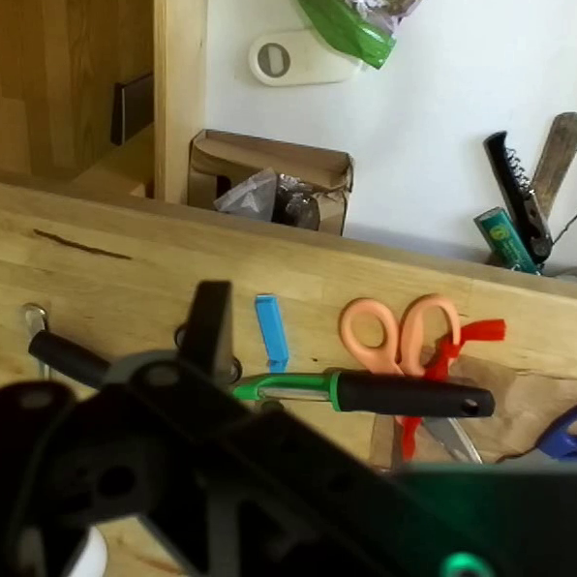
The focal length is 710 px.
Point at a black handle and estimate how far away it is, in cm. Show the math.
Location: (373, 394)
Edges: (337, 390), (494, 402)
Apparent size = sqrt((494 - 337)^2 + (402 - 390)^2) = 157 px
Actual size: about 11.0 cm
Distance = focal length * actual size / apparent size = 710 * 11.0 / 157 = 49.7 cm
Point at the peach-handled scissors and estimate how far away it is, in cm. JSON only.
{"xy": [390, 357], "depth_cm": 51.8}
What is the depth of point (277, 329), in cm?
54.3
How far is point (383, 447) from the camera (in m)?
0.568
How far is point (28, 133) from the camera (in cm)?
164.4
